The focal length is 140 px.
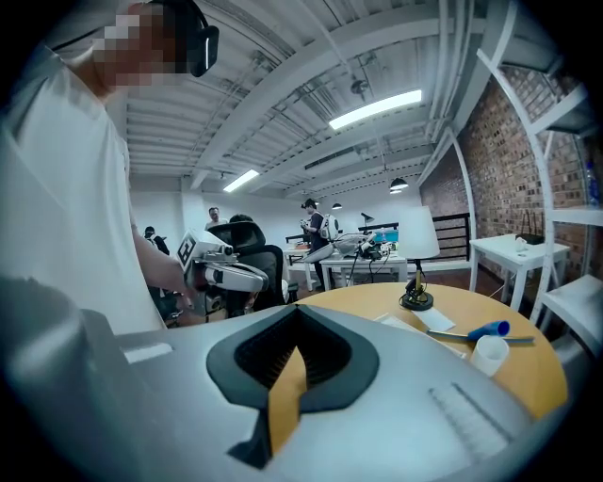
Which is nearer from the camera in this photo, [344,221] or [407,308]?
[407,308]

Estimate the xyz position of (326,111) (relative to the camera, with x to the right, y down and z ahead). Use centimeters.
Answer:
(47.7, -244.8, 218.6)

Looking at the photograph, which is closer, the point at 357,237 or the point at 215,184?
the point at 357,237

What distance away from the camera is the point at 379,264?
113.9cm

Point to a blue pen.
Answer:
(485, 332)

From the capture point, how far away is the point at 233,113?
1.64 meters

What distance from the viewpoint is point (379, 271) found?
46.08 inches

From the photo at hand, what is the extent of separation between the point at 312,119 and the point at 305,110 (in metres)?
0.28

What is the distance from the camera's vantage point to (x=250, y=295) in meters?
0.23

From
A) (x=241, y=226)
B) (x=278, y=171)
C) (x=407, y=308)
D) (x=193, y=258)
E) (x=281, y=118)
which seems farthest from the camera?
(x=278, y=171)

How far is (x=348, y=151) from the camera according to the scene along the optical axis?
11.511ft

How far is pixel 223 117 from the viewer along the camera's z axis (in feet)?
6.34

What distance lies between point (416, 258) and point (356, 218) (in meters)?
5.14

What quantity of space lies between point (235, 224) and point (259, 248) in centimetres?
20.5

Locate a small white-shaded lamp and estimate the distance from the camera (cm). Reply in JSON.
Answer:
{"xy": [415, 255], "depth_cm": 42.4}

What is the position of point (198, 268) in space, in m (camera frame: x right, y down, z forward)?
(-0.175, 0.053, 0.207)

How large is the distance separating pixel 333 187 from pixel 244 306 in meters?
5.77

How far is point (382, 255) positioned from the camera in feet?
3.95

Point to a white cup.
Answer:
[490, 353]

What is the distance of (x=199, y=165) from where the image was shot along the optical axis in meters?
2.83
